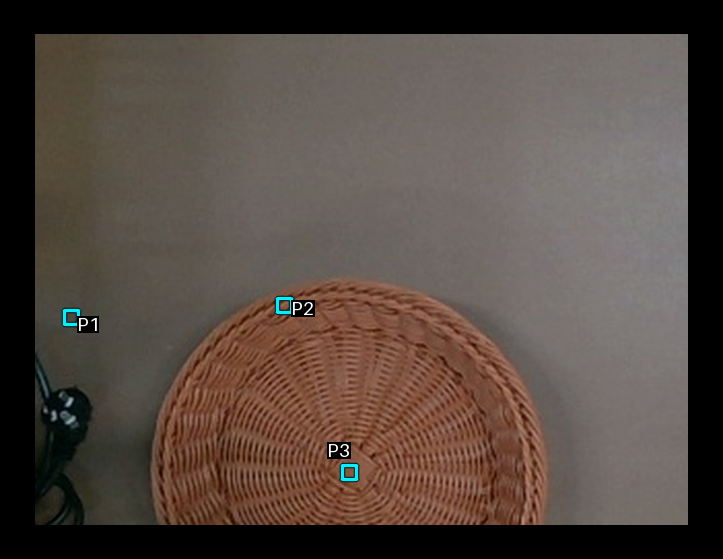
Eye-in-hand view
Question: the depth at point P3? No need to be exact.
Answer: about 0.63m

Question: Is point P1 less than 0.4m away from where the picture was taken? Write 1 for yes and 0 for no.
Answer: 0

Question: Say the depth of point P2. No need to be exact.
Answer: about 0.59m

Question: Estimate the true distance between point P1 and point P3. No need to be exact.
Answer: about 0.26m

